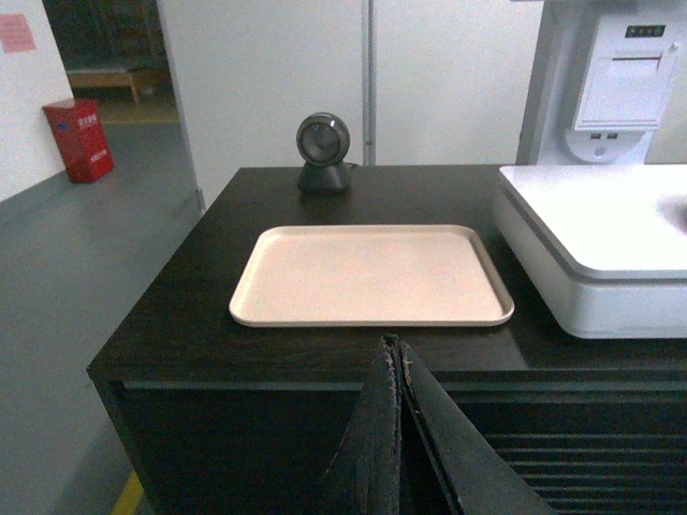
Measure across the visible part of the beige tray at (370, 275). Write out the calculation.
Actual size ≈ 30.1 cm
Endpoints: (241, 276), (497, 275)
Size in pixels = √((497 − 241)² + (276 − 275)²) = 256 px
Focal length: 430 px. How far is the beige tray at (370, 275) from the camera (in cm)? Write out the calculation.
Distance from the camera = focal length × actual size ÷ size in pixels = 430 × 30.1 ÷ 256 = 50.6 cm
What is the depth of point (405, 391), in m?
0.083
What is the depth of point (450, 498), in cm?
6.3
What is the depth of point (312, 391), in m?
0.403
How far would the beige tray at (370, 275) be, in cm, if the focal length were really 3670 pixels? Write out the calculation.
Distance from the camera = focal length × actual size ÷ size in pixels = 3670 × 30.1 ÷ 256 = 431.5 cm
